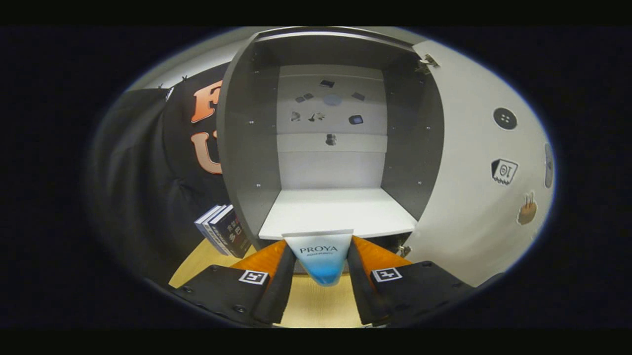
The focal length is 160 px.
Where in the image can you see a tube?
(320,256)

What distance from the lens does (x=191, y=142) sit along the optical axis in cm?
73.4

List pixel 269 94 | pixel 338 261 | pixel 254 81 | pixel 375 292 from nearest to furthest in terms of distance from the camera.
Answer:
pixel 375 292 < pixel 338 261 < pixel 254 81 < pixel 269 94

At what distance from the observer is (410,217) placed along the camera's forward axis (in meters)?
0.34

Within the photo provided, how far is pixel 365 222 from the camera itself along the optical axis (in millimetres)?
334

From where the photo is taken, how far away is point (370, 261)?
0.10 meters

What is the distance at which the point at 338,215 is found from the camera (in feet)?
1.20

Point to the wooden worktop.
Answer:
(316, 301)

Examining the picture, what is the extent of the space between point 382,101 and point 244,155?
17.69 inches

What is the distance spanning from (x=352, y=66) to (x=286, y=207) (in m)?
0.54

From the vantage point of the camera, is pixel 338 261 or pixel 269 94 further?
pixel 269 94

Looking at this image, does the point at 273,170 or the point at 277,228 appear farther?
the point at 273,170

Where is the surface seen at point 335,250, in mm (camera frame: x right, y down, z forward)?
(14, 65, 127)

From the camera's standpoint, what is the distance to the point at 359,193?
19.13 inches

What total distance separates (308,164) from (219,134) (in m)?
0.33

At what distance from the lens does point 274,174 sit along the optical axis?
0.45 meters

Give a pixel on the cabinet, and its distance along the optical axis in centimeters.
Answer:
[247, 138], 27.1 centimeters

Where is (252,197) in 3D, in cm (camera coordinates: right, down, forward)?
(-13.0, 3.0, 29.2)

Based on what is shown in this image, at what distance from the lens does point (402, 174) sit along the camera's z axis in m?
0.39

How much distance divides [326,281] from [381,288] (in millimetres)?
73
